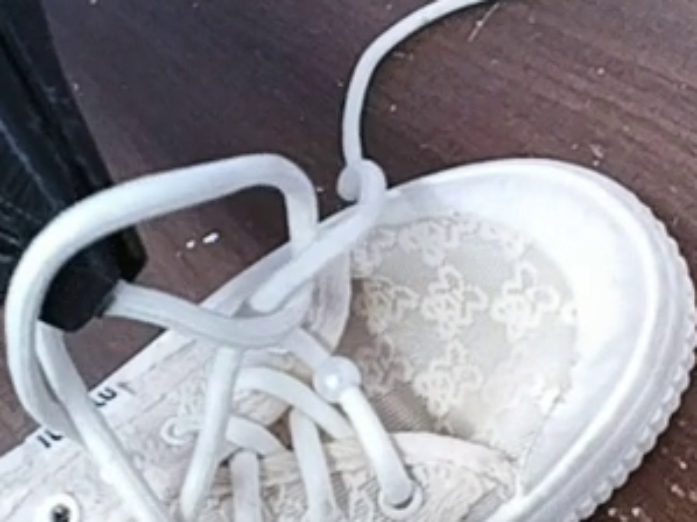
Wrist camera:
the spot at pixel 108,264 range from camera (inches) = 4.5
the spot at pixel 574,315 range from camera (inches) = 6.4
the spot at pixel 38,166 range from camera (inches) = 4.3
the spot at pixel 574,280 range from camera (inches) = 6.5
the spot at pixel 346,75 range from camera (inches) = 10.5
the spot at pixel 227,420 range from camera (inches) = 6.1
